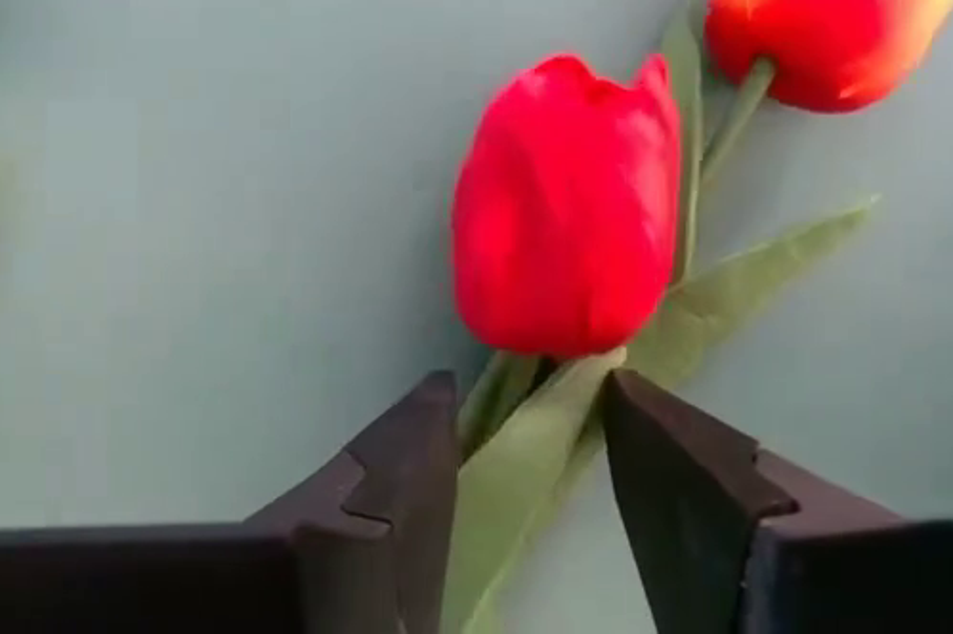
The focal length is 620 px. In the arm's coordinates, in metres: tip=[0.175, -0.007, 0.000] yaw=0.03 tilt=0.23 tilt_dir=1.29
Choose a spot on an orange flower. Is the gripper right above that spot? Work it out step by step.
Orange flower: at (837, 10)
Going straight down, the gripper lands at: (546, 395)
Gap right in the picture ≈ 0.040 m
Gap up in the picture ≈ 0.062 m
Picture right, in the arm's axes = (cos(yaw), sin(yaw)) = (cos(0.03), sin(0.03)) = (1.000, 0.030)
Picture up, in the arm's axes = (-sin(yaw), cos(yaw)) = (-0.030, 1.000)
Move = gap right × picture right + gap up × picture up = 0.040 × (1.000, 0.030) + 0.062 × (-0.030, 1.000) = (0.038, 0.063) m
New position = tip + move = (0.175, -0.007) + (0.038, 0.063) = (0.213, 0.056) m
Length of the move = √(0.038² + 0.063²) = 0.074 m
Lined up (within 0.02 m)? 0.074 ≥ 0.02, so no
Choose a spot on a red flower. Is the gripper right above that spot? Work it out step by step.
Red flower: at (564, 205)
Going straight down, the gripper lands at: (546, 395)
Gap right in the picture ≈ -0.002 m
Gap up in the picture ≈ 0.033 m
Picture right, in the arm's axes = (cos(yaw), sin(yaw)) = (cos(0.03), sin(0.03)) = (1.000, 0.030)
Picture up, in the arm's axes = (-sin(yaw), cos(yaw)) = (-0.030, 1.000)
Move = gap right × picture right + gap up × picture up = -0.002 × (1.000, 0.030) + 0.033 × (-0.030, 1.000) = (-0.003, 0.033) m
New position = tip + move = (0.175, -0.007) + (-0.003, 0.033) = (0.172, 0.026) m
Length of the move = √((-0.003)² + 0.033²) = 0.033 m
Lined up (within 0.02 m)? 0.033 ≥ 0.02, so no
